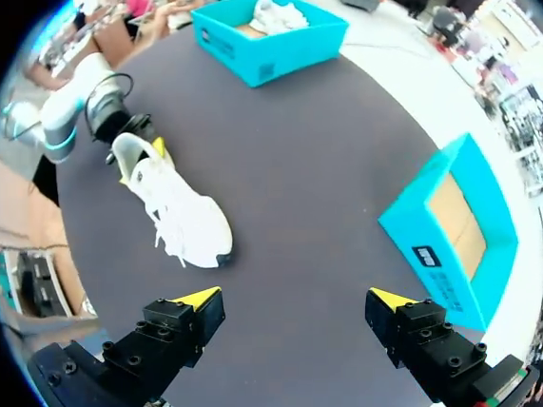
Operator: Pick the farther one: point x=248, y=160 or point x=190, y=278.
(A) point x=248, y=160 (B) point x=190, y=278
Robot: A
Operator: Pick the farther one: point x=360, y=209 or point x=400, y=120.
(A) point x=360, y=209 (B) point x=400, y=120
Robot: B
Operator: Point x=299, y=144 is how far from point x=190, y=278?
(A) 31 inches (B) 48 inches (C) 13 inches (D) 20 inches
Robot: C
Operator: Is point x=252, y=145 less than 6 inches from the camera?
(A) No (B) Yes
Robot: A
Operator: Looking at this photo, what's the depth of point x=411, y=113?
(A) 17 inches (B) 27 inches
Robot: A
